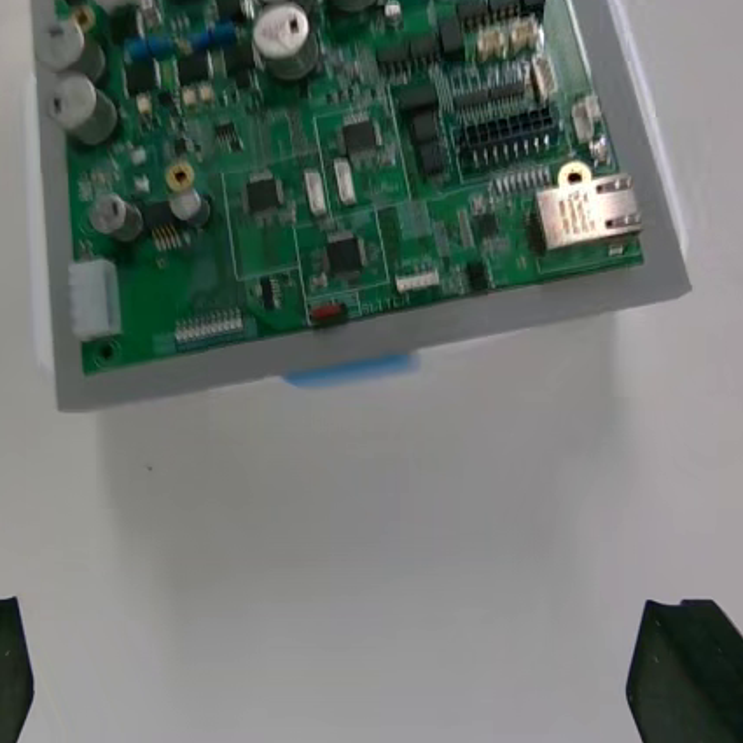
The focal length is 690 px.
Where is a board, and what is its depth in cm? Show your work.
Position in the image: (444, 173)
Edges: (71, 185), (584, 60)
Apparent size = sqrt((584 - 71)^2 + (185 - 60)^2) = 528 px
Actual size: about 16.8 cm
Depth = focal length * actual size / apparent size = 690 * 16.8 / 528 = 22.0 cm
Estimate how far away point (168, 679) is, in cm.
33.5
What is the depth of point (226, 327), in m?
0.210
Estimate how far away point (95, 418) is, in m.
0.370
